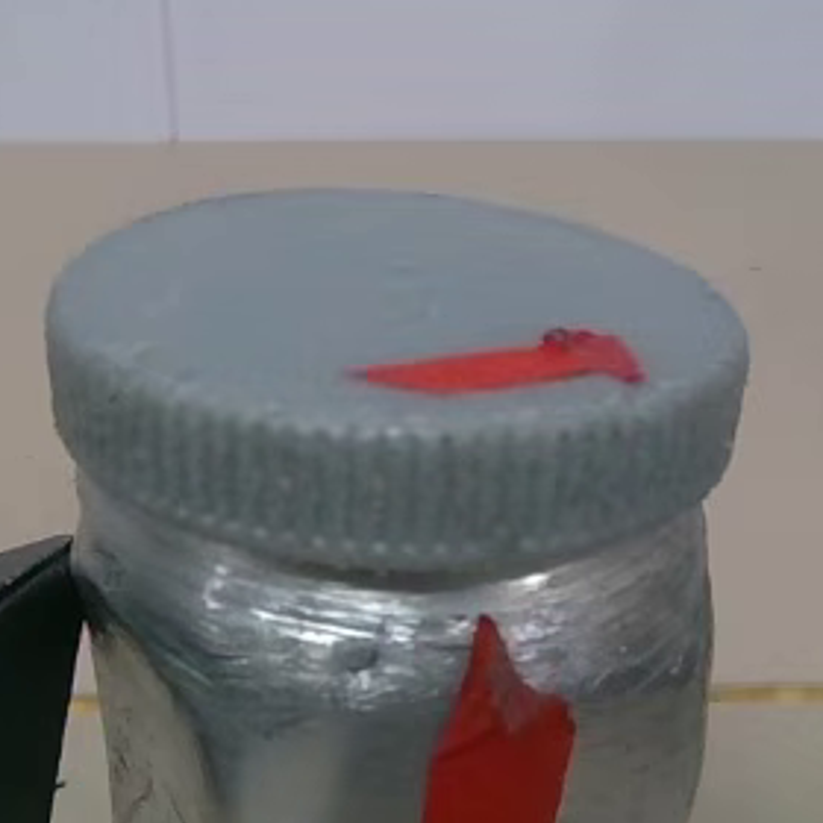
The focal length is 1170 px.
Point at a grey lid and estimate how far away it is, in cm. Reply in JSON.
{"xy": [207, 330], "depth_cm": 7.8}
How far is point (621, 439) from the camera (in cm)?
7.2
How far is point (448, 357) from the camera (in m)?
0.074
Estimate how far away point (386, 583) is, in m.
0.072
